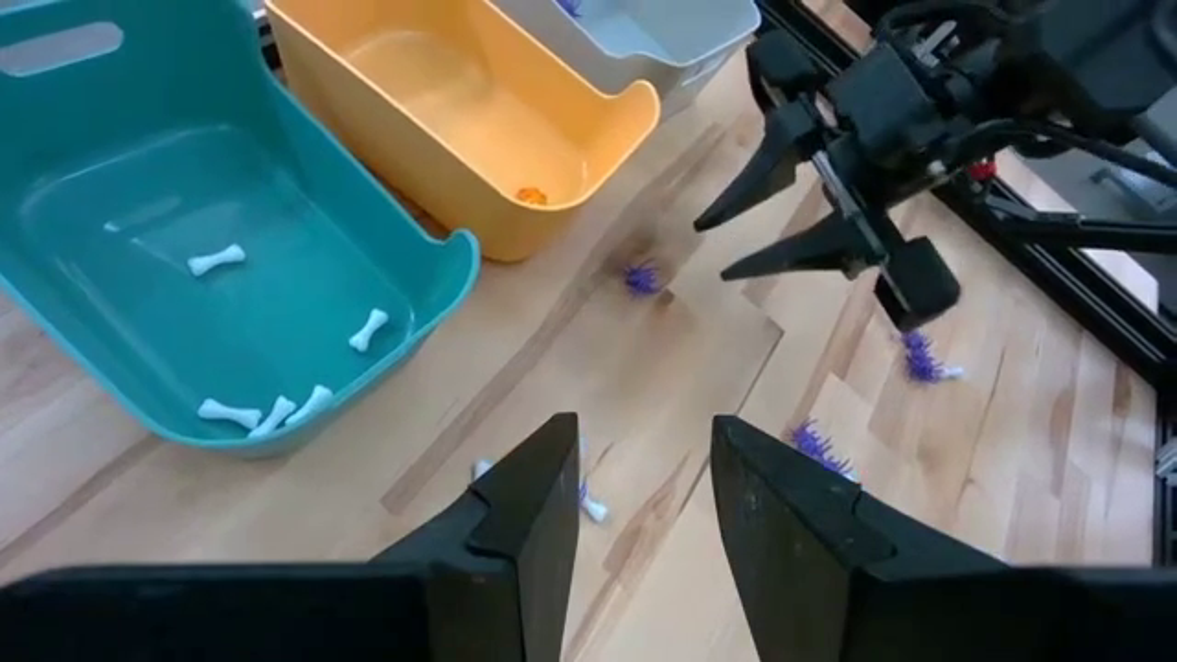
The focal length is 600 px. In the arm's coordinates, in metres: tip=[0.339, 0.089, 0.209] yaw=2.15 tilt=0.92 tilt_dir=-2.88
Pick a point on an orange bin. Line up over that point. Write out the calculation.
Orange bin: at (460, 109)
Spot straight below the gripper: (446, 577)
Gap right in the image: about -0.027 m (measured in the arm's xy plane; from this camera angle, the point appears right of the landing spot)
Gap up in the image: about 0.289 m
Image right, in the arm's axes = (cos(yaw), sin(yaw)) = (cos(2.15), sin(2.15)) = (-0.547, 0.837)
Image up, in the arm's axes = (-sin(yaw), cos(yaw)) = (-0.837, -0.547)
Move = gap right * image right + gap up * image up = -0.027 * (-0.547, 0.837) + 0.289 * (-0.837, -0.547) = (-0.227, -0.181) m
Target = tip + move = (0.339, 0.089) + (-0.227, -0.181) = (0.112, -0.092) m
Distance to move = sqrt((-0.227)^2 + (-0.181)^2) = 0.290 m
Lined up before moving (within 0.02 m)? 0.290 >= 0.02, so no
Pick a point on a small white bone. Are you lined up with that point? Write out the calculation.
Small white bone: at (203, 263)
Spot straight below the gripper: (446, 577)
Gap right in the image: about -0.137 m
Gap up in the image: about 0.135 m
Image right, in the arm's axes = (cos(yaw), sin(yaw)) = (cos(2.15), sin(2.15)) = (-0.547, 0.837)
Image up, in the arm's axes = (-sin(yaw), cos(yaw)) = (-0.837, -0.547)
Move = gap right * image right + gap up * image up = -0.137 * (-0.547, 0.837) + 0.135 * (-0.837, -0.547) = (-0.038, -0.189) m
Target = tip + move = (0.339, 0.089) + (-0.038, -0.189) = (0.301, -0.100) m
Distance to move = sqrt((-0.038)^2 + (-0.189)^2) = 0.193 m
Lined up (within 0.02 m)? 0.193 >= 0.02, so no
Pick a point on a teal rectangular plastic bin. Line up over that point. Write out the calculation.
Teal rectangular plastic bin: at (170, 162)
Spot straight below the gripper: (446, 577)
Gap right in the image: about -0.169 m
Gap up in the image: about 0.193 m
Image right, in the arm's axes = (cos(yaw), sin(yaw)) = (cos(2.15), sin(2.15)) = (-0.547, 0.837)
Image up, in the arm's axes = (-sin(yaw), cos(yaw)) = (-0.837, -0.547)
Move = gap right * image right + gap up * image up = -0.169 * (-0.547, 0.837) + 0.193 * (-0.837, -0.547) = (-0.069, -0.247) m
Target = tip + move = (0.339, 0.089) + (-0.069, -0.247) = (0.270, -0.158) m
Distance to move = sqrt((-0.069)^2 + (-0.247)^2) = 0.256 m
Lined up before moving (within 0.02 m)? 0.256 >= 0.02, so no
